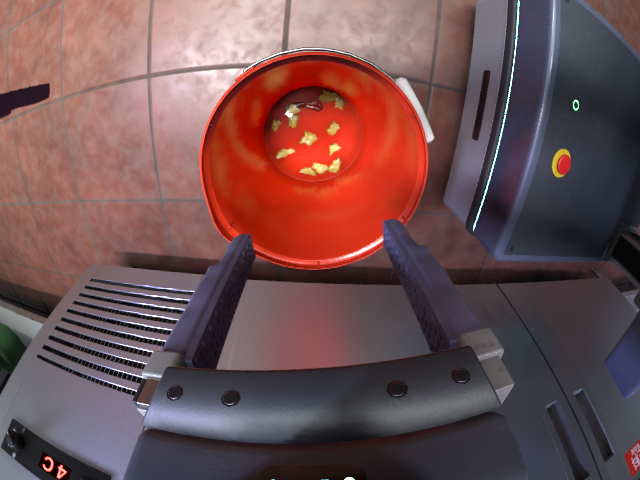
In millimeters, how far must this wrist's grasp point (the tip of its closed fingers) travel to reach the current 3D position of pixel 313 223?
295

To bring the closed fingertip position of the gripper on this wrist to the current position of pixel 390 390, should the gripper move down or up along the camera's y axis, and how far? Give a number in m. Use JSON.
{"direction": "down", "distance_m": 0.033}

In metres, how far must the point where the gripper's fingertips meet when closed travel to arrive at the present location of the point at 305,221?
0.30

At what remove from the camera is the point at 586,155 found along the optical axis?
0.29m

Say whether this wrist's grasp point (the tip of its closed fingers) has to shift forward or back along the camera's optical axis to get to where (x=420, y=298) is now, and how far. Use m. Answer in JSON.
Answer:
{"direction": "back", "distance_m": 0.068}

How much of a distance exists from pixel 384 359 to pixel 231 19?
27.47 inches

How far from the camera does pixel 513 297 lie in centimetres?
58.3

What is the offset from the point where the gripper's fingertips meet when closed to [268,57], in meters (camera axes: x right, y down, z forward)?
(-0.055, -0.200, 0.085)

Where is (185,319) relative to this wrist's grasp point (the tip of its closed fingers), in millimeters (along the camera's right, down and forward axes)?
(-50, 31, -74)

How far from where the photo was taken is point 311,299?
55.5 cm

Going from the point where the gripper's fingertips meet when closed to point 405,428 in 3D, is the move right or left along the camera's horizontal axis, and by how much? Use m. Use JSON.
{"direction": "right", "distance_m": 0.018}

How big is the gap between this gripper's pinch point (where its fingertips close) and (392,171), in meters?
0.28

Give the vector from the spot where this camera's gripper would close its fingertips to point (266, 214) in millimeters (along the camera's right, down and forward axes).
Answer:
(-84, -40, 267)

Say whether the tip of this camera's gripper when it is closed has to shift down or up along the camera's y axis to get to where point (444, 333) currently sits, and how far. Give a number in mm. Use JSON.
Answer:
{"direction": "down", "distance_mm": 30}

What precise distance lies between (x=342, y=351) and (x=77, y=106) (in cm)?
83.5

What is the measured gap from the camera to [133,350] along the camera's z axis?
0.46m

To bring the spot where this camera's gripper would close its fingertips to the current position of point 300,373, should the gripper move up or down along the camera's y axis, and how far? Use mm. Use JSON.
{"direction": "down", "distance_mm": 32}

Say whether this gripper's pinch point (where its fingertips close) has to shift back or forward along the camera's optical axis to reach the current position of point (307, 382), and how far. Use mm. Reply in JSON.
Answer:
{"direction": "back", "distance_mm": 112}

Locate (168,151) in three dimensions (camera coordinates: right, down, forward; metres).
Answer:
(-0.342, -0.199, 0.534)

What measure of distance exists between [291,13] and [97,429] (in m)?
0.79
